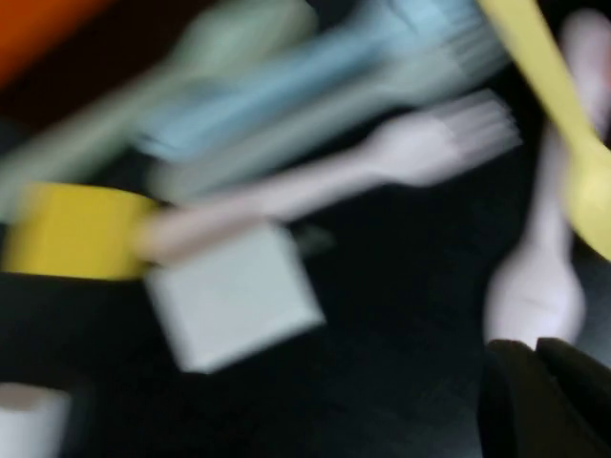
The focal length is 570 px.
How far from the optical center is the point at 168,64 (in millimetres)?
257

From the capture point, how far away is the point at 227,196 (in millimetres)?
242

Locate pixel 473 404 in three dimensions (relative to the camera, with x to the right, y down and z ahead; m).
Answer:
(0.069, 0.068, 0.235)

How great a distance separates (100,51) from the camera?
0.261 m

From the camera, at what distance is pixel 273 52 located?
0.253 metres

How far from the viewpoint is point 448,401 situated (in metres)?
0.237

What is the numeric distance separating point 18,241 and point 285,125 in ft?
0.407

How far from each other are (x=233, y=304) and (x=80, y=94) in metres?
0.121

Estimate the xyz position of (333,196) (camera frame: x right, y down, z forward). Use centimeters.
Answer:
(1.4, -1.7, 24.4)

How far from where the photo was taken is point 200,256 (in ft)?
0.738

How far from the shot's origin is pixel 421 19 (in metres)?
0.250

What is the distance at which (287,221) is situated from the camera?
24.4cm

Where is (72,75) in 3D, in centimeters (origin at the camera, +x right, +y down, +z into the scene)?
(-10.3, -7.2, 26.0)

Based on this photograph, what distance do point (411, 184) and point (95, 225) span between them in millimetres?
130

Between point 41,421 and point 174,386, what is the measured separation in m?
0.054

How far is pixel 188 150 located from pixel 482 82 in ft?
0.425

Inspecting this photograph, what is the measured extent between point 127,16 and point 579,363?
240 millimetres

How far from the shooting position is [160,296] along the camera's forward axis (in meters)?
0.224
